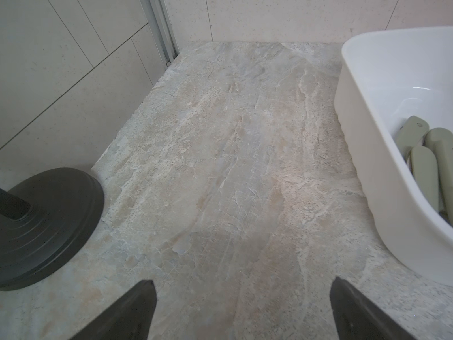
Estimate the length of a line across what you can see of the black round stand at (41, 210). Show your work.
Real size ≈ 10.1 cm
Edge pixels: (41, 172), (41, 279)
Size in the image = 279 − 172 = 107 px
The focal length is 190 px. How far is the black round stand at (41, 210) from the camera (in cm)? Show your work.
Distance = focal length × real size / size in the image = 190 × 10.1 / 107 = 17.9 cm
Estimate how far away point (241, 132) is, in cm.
23.2
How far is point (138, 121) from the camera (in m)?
0.266
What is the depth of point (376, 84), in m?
0.244
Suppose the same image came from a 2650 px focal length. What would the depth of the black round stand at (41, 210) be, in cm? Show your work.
Distance = focal length × real size / size in the image = 2650 × 10.1 / 107 = 250.1 cm
